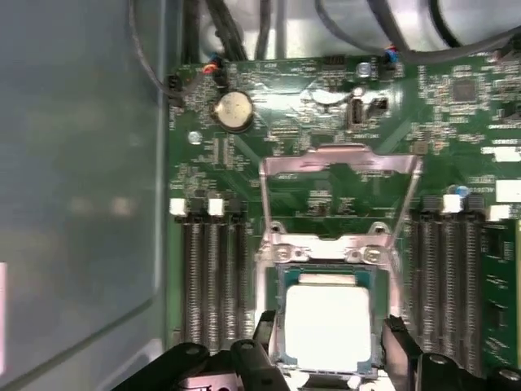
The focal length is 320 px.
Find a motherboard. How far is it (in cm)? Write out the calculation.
Pixel: (359, 175)
Edge pixels: (344, 56), (344, 372)
Size in pixels = 372 - 56 = 316 px
True size ≈ 16.7 cm
Depth = focal length * true size / size in pixels = 320 * 16.7 / 316 = 16.9 cm
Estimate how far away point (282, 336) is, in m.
0.172
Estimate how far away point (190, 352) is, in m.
0.109
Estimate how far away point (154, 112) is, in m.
0.176
